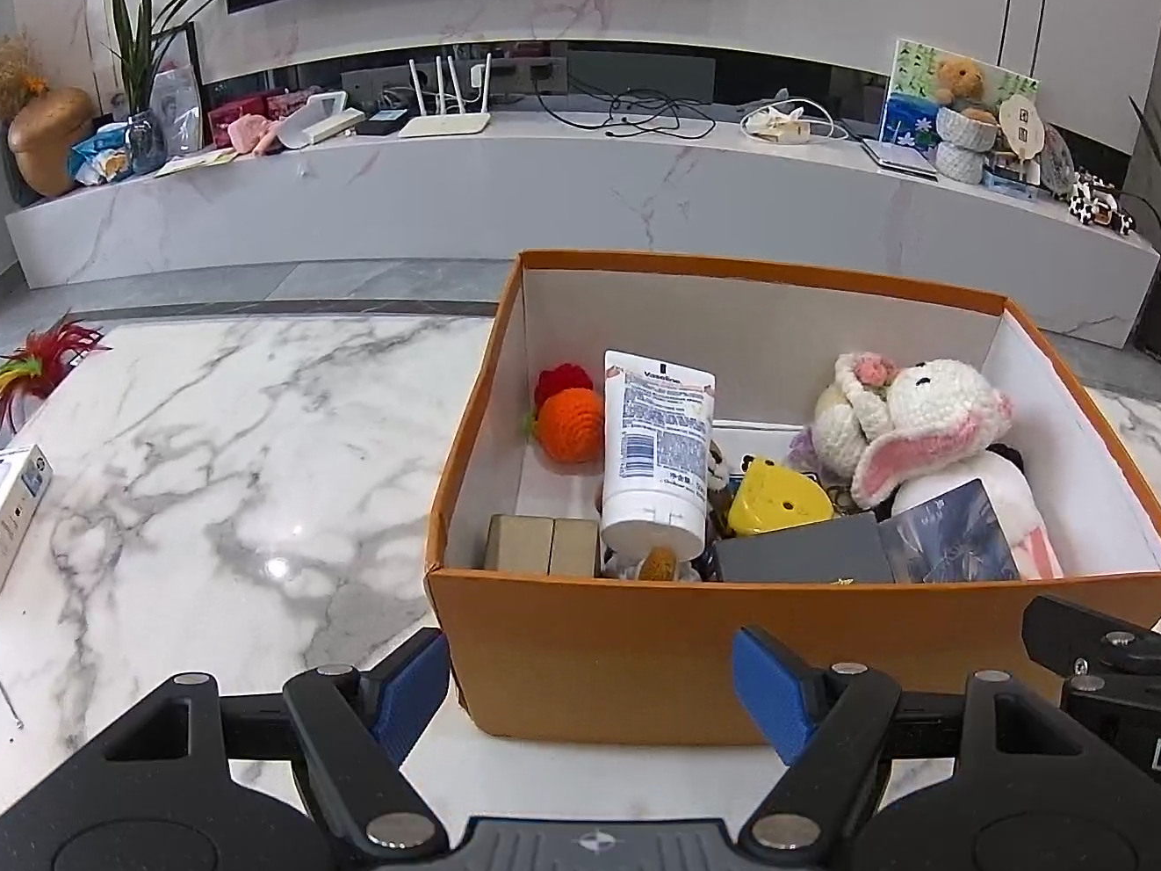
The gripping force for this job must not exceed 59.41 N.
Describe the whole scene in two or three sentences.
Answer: An open box with orange-brown sides sits on a white marble-patterned surface, holding a tube, crocheted toys, a yellow item and several small boxes. Black jaws with blue pads are visible in the foreground. Behind the box, a long low marble-look shelf holds a router, cables, a plant, a teddy bear and other odds and ends.
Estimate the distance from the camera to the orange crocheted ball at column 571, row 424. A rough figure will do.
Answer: 35 centimetres
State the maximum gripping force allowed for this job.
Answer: 59.41 N
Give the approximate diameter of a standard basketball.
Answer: About 24 cm
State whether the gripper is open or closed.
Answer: It is open.
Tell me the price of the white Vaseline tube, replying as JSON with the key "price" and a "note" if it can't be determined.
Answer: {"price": null, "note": "The photo doesn't show what the tube cost, so I can't tell."}
